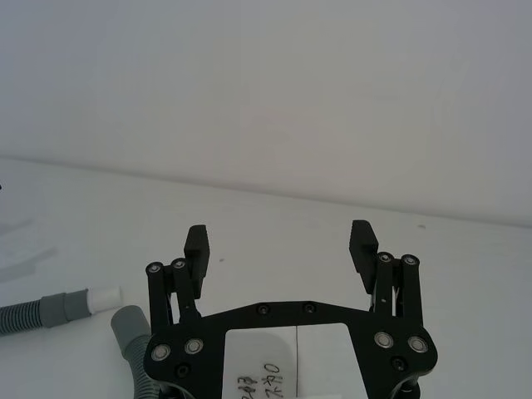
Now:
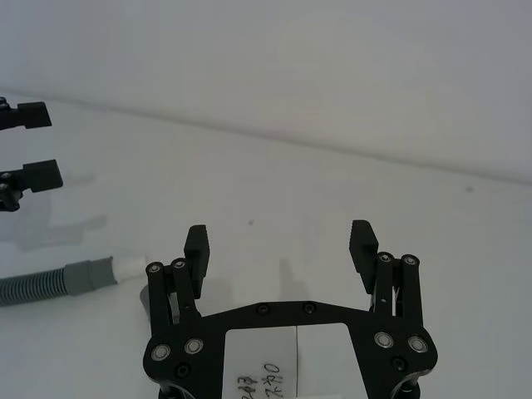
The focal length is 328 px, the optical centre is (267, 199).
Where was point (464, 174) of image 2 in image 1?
[417, 211]
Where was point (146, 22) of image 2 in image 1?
[132, 92]
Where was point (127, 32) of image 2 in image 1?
[115, 101]
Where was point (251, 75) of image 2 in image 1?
[222, 132]
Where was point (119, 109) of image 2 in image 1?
[105, 167]
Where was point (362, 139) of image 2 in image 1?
[324, 184]
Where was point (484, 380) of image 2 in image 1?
[439, 389]
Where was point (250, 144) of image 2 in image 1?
[224, 193]
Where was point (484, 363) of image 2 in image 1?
[439, 374]
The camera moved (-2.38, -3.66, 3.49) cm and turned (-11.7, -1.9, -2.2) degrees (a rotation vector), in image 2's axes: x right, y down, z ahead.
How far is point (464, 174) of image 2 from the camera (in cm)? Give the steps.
Match in image 1: (417, 211)
Lens distortion: small
Without the rotation = (417, 211) rotated by (11.7, 1.9, 2.2) degrees = (433, 149)
Shift in x = 433 - 464 = -31 px
Pixels from centre = 433 - 267 = 166 px
Depth = (focal length * move right - pixels from centre * move ahead) / shift = (328 * (-2.38) - 166 * 3.49) / (-31) = (-780.64 - 579.34) / (-31) = -1359.98 / (-31) = 43.9 cm
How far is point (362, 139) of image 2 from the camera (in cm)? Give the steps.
Match in image 1: (324, 184)
Lens distortion: small
Without the rotation = (324, 184) rotated by (11.7, 1.9, 2.2) degrees = (339, 118)
Shift in x = 339 - 362 = -23 px
Pixels from centre = 339 - 267 = 72 px
Depth = (focal length * move right - pixels from centre * move ahead) / shift = (328 * (-2.38) - 72 * 3.49) / (-23) = (-780.64 - 251.28) / (-23) = -1031.92 / (-23) = 44.9 cm
